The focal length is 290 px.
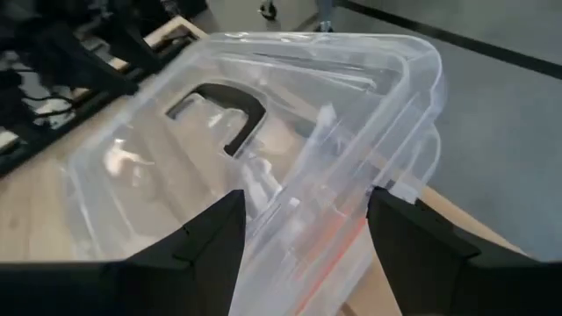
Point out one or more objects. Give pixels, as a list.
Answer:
- black handle (252, 111)

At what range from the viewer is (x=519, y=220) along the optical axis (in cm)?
90.6

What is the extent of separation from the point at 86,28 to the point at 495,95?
1.413 m

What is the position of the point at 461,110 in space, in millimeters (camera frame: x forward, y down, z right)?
(1179, -196, 761)

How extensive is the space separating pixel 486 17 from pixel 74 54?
5.914ft

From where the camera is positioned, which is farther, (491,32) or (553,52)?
(491,32)

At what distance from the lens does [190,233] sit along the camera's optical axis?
0.228 feet

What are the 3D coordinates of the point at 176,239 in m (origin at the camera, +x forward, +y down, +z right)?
(0.067, 0.019, -0.024)

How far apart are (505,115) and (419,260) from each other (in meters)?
1.356

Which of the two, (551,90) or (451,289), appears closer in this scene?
(451,289)

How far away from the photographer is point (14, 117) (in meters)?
0.517

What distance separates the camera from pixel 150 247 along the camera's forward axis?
64 millimetres

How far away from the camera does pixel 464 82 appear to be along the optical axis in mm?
1250

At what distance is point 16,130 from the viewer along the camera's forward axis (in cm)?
53.7

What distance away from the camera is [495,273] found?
0.050 m

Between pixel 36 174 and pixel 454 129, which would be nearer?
pixel 36 174

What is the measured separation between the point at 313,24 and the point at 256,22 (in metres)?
0.486

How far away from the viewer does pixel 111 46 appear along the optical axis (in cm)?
30.4
